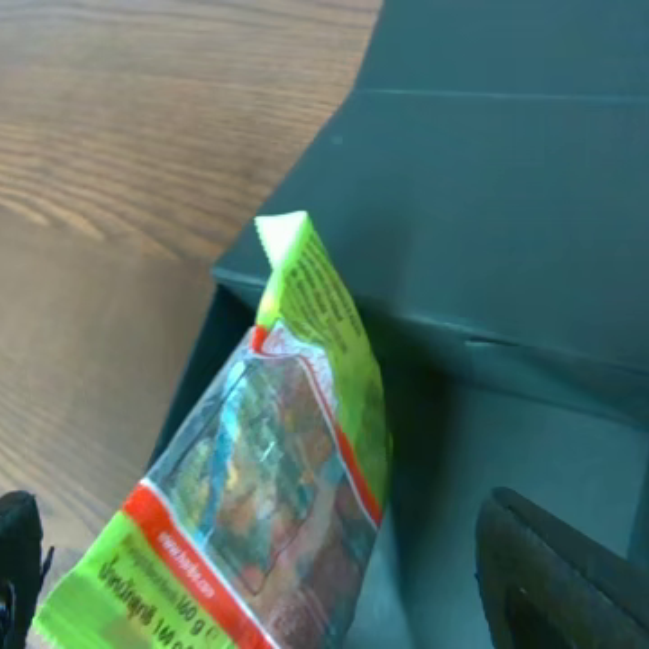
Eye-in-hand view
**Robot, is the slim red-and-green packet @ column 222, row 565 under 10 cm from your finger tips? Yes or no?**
Yes.

